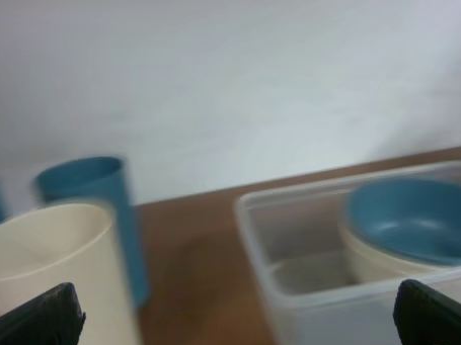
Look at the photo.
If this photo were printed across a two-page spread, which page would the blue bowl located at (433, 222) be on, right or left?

right

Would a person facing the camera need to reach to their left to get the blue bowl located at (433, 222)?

yes

